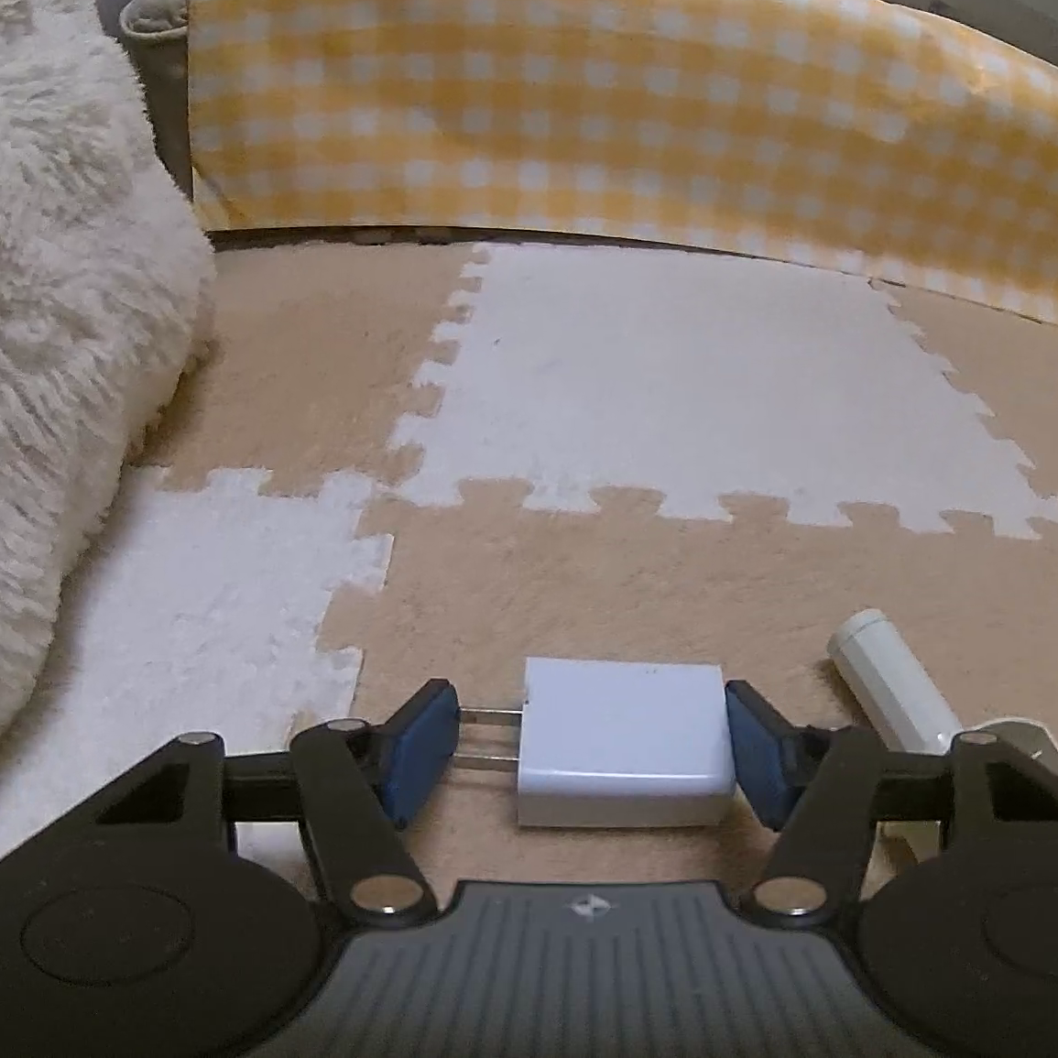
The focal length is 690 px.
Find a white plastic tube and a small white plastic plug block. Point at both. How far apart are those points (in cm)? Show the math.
White plastic tube: pixel (887, 677), depth ≈ 16.4 cm
Small white plastic plug block: pixel (624, 741), depth ≈ 13.9 cm
Offset in the image plane ≈ 7.1 cm
Depth offset = 16.4 − 13.9 = 2.5 cm
Distance = √(offset in the image plane² + depth offset²) = √(7.1² + 2.5²) = 7.5 cm
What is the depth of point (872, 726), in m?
0.172
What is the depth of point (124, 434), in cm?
19.2
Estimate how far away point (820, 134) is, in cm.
38.0
